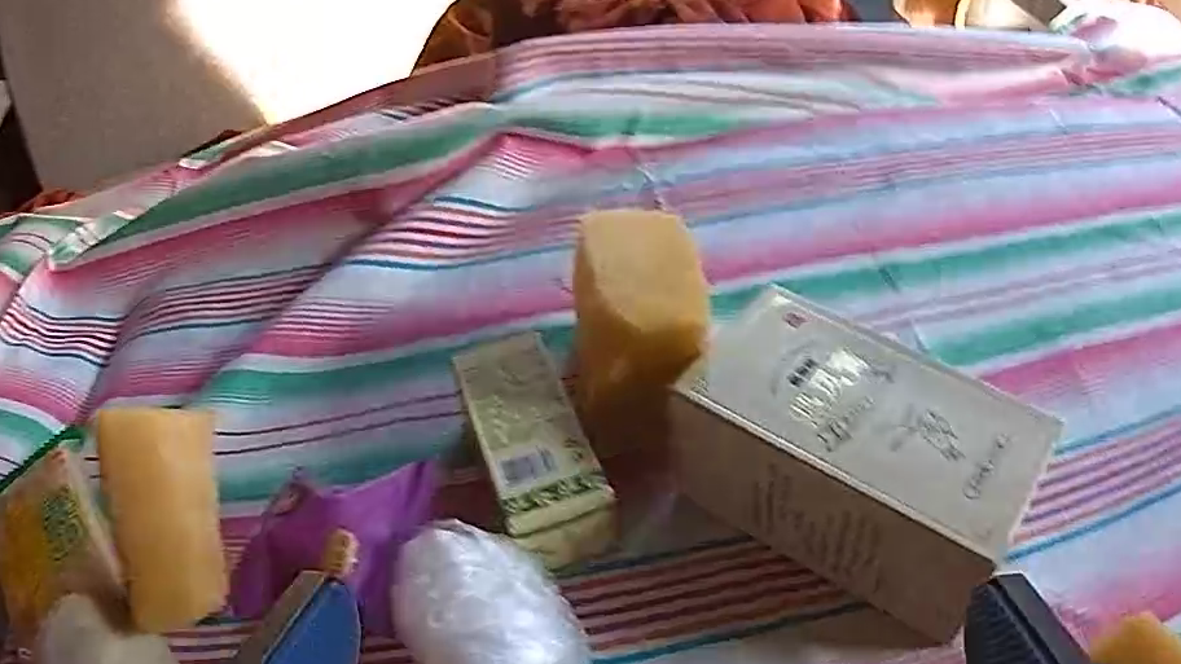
**Question:** Is the yellow sponge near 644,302 over 0.08 metres wide?
**Answer:** No

**Question:** Relative to the white carton near 866,460, is the yellow sponge up or down in the image?
**Answer:** Up

**Question:** quick one: does the yellow sponge move right or left to get to the white carton near 866,460?
**Answer:** Right

